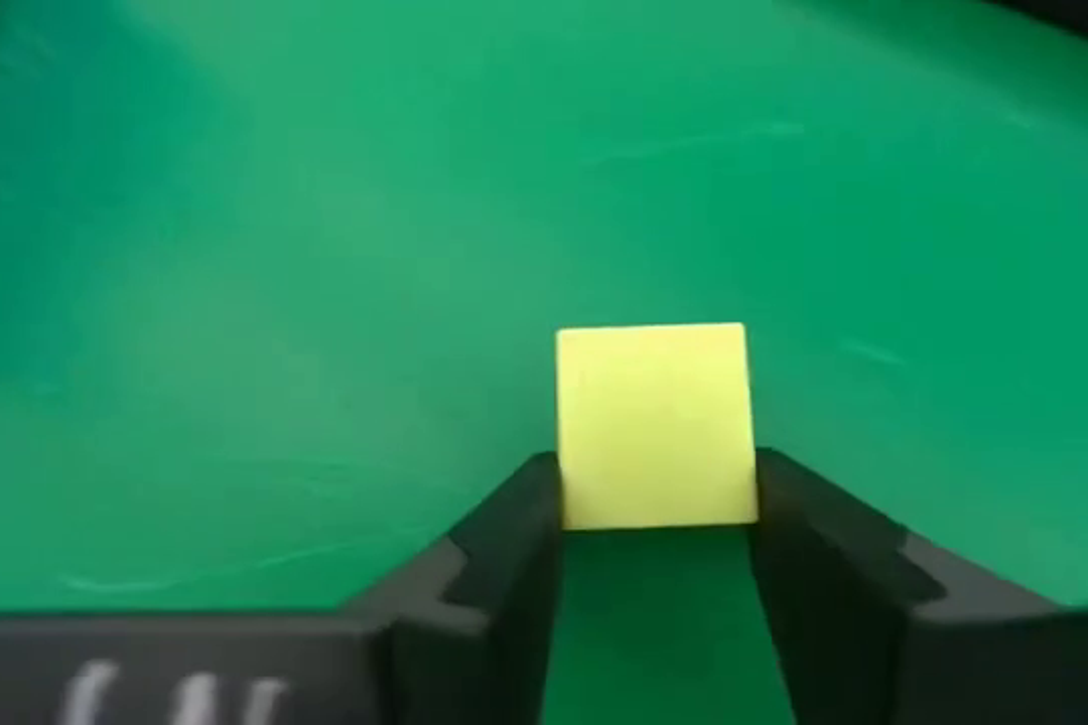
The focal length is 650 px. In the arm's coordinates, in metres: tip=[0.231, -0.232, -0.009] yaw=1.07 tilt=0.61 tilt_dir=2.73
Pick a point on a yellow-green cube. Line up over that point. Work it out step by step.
Yellow-green cube: at (655, 421)
Spot straight below the gripper: (642, 476)
Gap right in the image ≈ 0.001 m
Gap up in the image ≈ 0.006 m
Image right, in the arm's axes = (cos(yaw), sin(yaw)) = (cos(1.07), sin(1.07)) = (0.480, 0.877)
Image up, in the arm's axes = (-sin(yaw), cos(yaw)) = (-0.877, 0.480)
Move = gap right × image right + gap up × image up = 0.001 × (0.480, 0.877) + 0.006 × (-0.877, 0.480) = (-0.005, 0.004) m
Goal = tip + move = (0.231, -0.232) + (-0.005, 0.004) = (0.226, -0.228) m
Distance to move = √((-0.005)² + 0.004²) = 0.006 m
Lined up before moving (within 0.02 m)? 0.006 < 0.02, so yes
